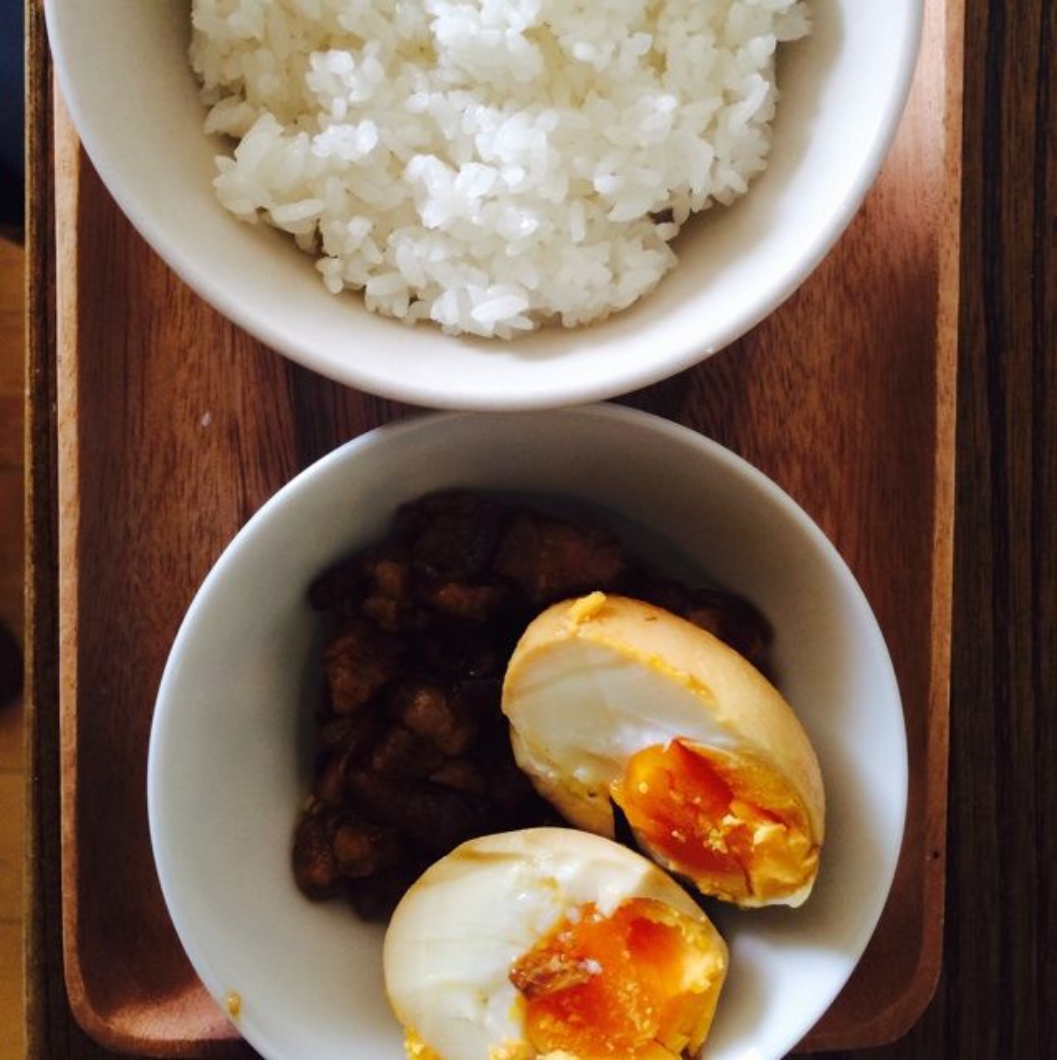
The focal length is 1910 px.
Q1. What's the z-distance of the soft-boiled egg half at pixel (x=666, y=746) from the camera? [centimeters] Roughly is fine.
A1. roughly 27 cm

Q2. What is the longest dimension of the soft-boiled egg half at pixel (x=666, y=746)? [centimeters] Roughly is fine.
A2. roughly 5 cm

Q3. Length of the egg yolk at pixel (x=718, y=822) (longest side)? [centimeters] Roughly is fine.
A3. roughly 3 cm

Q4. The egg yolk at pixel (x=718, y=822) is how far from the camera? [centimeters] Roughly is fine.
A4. roughly 27 cm

